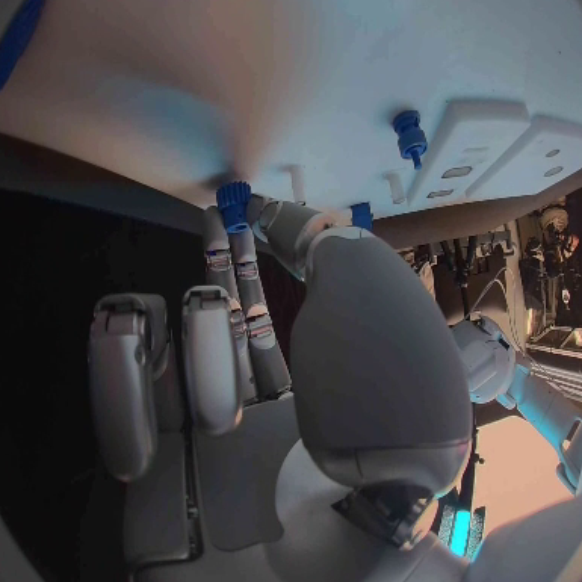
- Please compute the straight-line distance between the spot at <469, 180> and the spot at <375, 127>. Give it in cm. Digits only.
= 11.1
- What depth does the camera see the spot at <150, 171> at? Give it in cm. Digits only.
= 8.7
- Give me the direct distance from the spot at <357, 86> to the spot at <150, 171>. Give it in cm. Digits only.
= 10.6
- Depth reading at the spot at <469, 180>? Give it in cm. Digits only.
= 12.0
